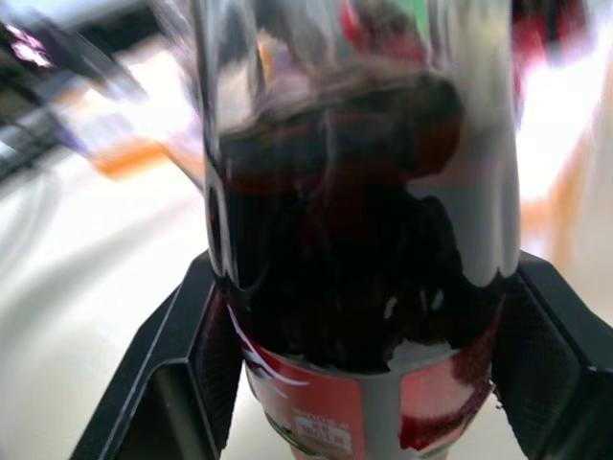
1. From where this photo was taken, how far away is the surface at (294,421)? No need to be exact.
Maybe 0.07 meters.
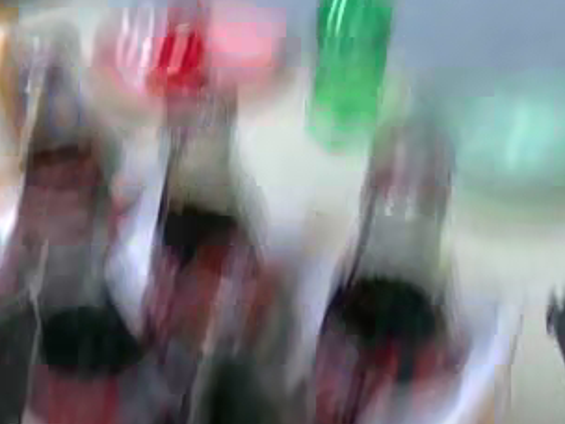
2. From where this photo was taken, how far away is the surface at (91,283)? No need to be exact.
Maybe 0.23 meters.
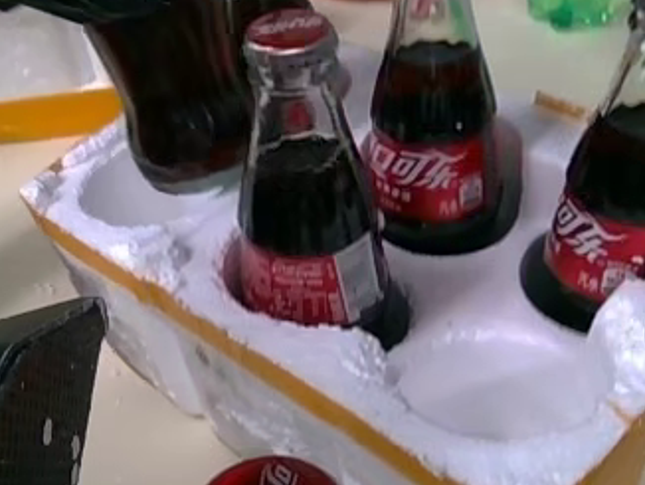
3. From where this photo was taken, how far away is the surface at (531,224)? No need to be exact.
Maybe 0.33 meters.
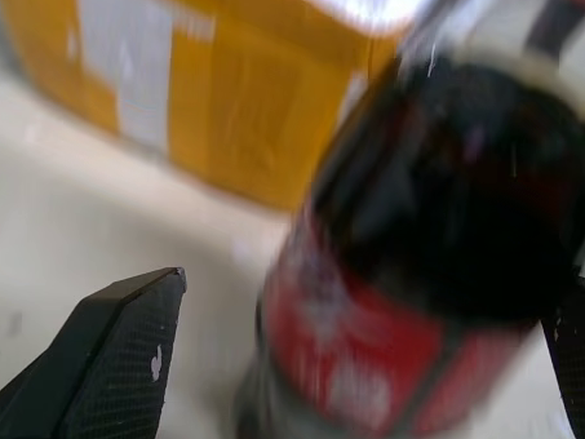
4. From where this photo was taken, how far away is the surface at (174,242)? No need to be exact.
Maybe 0.21 meters.
